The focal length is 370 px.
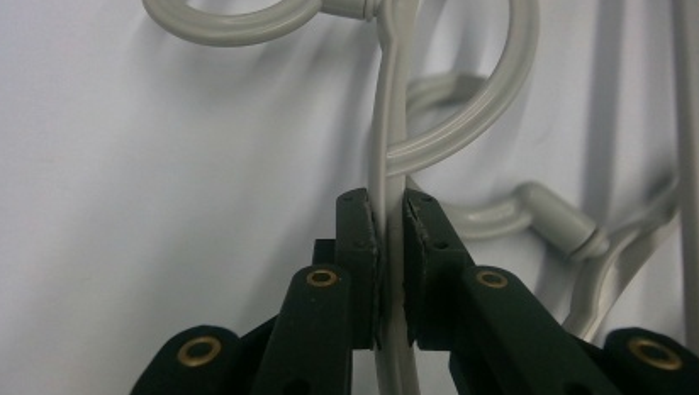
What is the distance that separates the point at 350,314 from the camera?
6.3cm

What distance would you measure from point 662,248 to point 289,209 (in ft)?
0.394

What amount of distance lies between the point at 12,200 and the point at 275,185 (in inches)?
3.86

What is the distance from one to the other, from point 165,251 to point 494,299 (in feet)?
0.369

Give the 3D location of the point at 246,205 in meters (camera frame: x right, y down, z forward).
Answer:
(-0.037, 0.003, 0.135)

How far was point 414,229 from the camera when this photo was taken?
82 millimetres

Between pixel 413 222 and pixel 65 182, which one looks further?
pixel 65 182

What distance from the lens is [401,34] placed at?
111 mm

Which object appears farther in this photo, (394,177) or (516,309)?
(394,177)

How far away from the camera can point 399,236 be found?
92 mm

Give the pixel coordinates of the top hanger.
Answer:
(387, 146)

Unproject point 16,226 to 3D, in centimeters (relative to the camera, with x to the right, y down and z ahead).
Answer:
(-12.1, 1.1, 13.4)

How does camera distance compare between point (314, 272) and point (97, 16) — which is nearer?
point (314, 272)

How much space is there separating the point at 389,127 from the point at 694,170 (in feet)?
0.337

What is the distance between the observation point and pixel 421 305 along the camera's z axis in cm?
7.5

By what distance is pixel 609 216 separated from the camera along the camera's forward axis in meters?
0.132

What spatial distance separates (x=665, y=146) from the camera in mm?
139

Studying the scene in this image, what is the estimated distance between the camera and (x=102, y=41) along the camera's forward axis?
0.156 meters
